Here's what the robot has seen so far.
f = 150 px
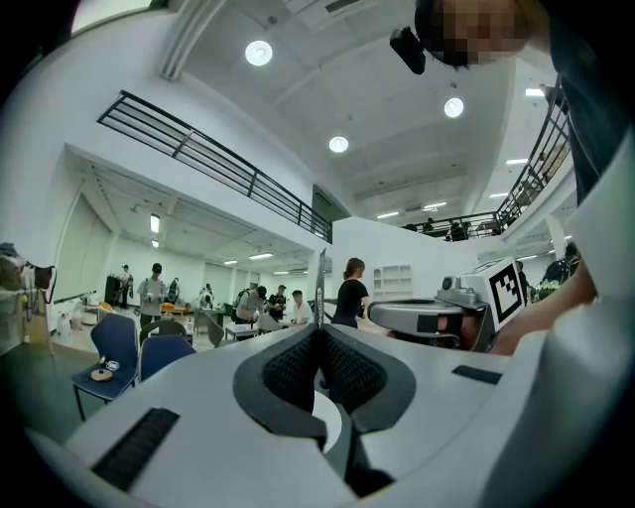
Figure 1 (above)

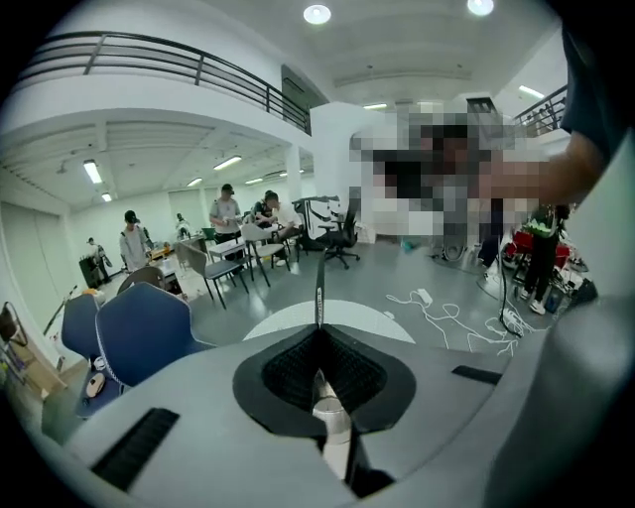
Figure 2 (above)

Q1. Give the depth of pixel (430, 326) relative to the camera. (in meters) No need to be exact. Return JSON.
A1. {"result_m": 1.1}

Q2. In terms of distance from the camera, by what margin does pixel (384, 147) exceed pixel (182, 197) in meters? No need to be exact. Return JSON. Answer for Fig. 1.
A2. {"result_m": 3.0}

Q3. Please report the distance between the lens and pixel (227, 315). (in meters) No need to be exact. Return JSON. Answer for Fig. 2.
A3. {"result_m": 1.6}

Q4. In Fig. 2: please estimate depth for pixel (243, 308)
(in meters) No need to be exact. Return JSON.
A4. {"result_m": 1.7}

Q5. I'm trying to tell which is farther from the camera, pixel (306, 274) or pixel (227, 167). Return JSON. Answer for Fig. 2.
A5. {"result": "pixel (227, 167)"}

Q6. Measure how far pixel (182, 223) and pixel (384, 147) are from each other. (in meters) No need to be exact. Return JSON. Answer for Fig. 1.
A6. {"result_m": 7.5}

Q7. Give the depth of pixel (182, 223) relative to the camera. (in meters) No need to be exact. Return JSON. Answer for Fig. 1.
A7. {"result_m": 3.3}

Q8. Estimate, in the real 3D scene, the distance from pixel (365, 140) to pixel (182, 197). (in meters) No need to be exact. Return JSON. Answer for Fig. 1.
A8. {"result_m": 6.0}

